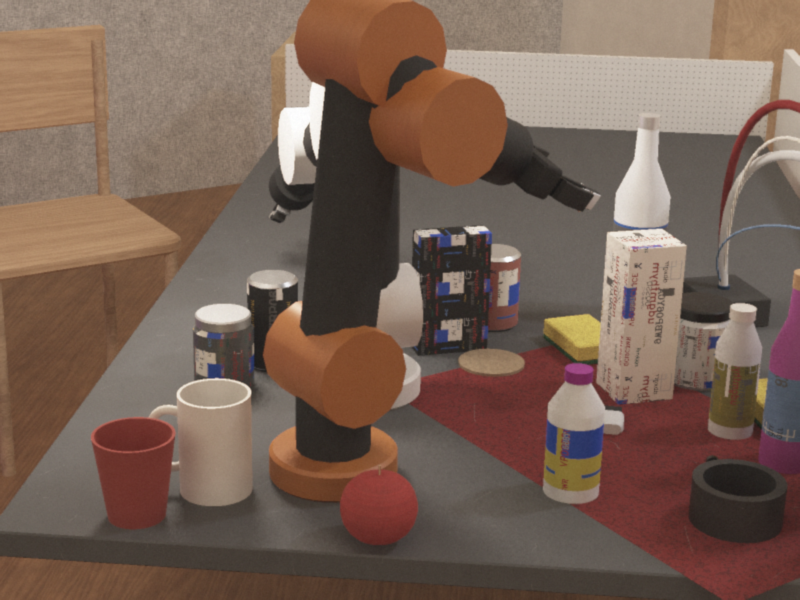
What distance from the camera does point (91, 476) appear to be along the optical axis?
1611 mm

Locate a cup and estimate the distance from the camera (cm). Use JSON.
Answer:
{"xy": [134, 471], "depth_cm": 146.8}

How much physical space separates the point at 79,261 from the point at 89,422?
50.00 inches

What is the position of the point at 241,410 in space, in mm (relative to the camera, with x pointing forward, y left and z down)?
(1531, 167, 116)

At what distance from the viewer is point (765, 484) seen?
1552 millimetres

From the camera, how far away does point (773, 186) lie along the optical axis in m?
2.82

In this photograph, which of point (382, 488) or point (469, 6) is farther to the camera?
point (469, 6)

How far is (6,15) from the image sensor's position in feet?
15.04

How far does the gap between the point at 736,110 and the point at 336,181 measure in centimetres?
192.2

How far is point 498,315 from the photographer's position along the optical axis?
6.694 ft

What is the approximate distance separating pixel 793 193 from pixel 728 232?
749 millimetres

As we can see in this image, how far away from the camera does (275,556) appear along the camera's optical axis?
4.826ft

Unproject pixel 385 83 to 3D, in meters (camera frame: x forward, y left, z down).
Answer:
(1.440, 0.014, -0.215)

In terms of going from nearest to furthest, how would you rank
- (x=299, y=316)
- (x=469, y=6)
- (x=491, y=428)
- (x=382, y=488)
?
(x=382, y=488) → (x=299, y=316) → (x=491, y=428) → (x=469, y=6)

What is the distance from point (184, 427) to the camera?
5.031 ft

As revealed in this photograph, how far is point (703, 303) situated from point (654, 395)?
139mm

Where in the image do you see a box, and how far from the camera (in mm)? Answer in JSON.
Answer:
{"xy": [453, 287], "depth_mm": 1943}

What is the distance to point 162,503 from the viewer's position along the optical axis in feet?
4.95

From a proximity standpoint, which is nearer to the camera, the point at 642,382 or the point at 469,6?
the point at 642,382
